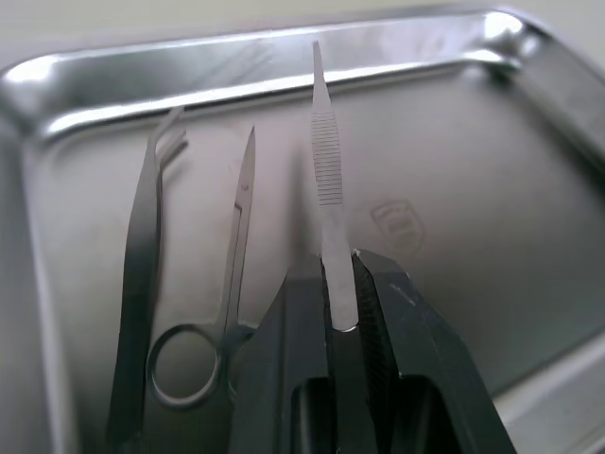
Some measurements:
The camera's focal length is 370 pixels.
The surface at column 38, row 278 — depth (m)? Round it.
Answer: 0.12 m
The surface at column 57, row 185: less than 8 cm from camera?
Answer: No
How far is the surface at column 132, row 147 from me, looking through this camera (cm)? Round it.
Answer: 16 cm
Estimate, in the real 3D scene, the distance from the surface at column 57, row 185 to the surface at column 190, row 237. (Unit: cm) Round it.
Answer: 6 cm
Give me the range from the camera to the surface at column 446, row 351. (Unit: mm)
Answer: 63 mm
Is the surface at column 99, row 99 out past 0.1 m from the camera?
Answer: Yes
